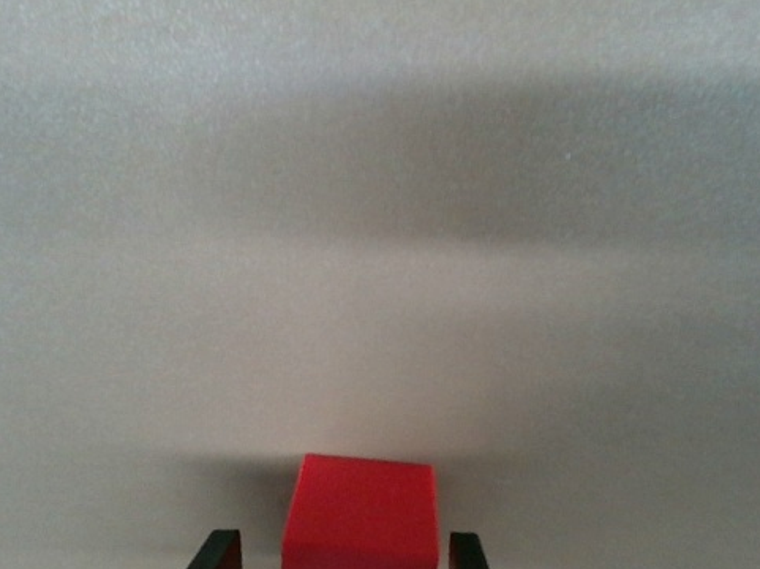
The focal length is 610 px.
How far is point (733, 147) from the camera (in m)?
0.13
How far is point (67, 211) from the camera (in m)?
0.14
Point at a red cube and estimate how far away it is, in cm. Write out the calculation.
Position in the image: (359, 557)
Opposite edges: (282, 551), (436, 566)
Apparent span = √((436 - 282)² + (566 - 551)²) = 155 px
Real span ≈ 3.4 cm
Distance = focal length · real span / apparent span = 610 · 3.4 / 155 = 13.4 cm
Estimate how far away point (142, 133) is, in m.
0.13
